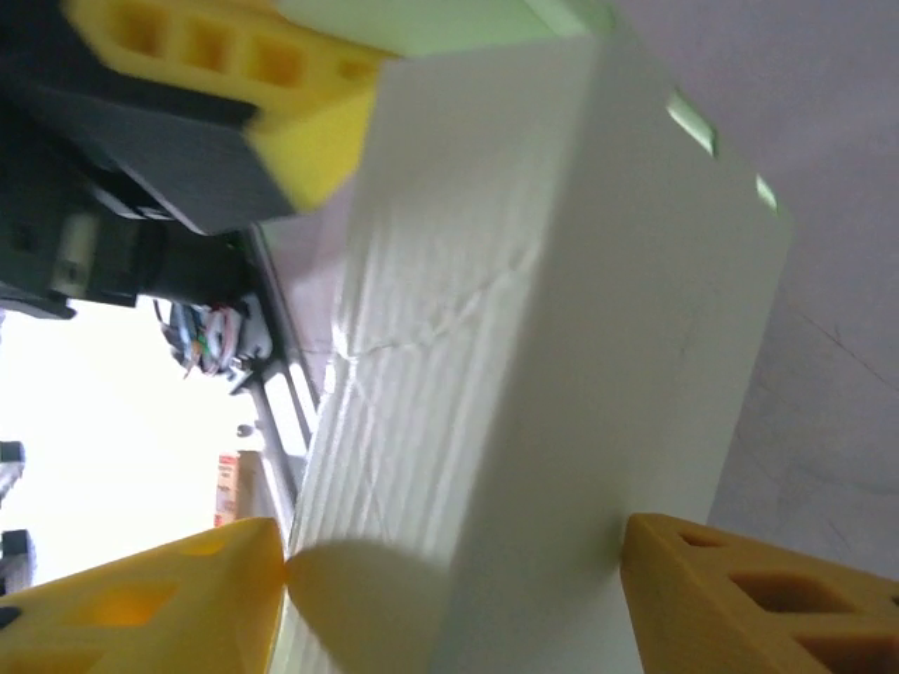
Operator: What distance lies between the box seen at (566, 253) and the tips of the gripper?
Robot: 2.1 inches
